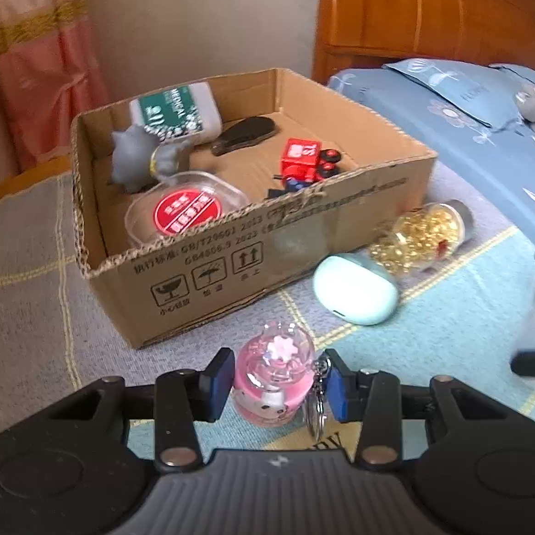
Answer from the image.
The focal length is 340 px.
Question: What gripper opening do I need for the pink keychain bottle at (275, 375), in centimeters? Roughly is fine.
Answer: 3cm

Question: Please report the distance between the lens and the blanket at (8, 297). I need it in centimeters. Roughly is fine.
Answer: 21cm

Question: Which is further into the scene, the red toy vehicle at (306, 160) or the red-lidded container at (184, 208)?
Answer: the red toy vehicle

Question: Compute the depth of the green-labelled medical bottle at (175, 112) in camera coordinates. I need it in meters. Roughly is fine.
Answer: 0.30m

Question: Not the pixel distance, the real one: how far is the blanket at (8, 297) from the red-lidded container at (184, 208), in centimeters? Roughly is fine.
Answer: 17cm

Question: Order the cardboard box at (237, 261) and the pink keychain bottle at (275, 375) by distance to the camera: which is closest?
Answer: the pink keychain bottle

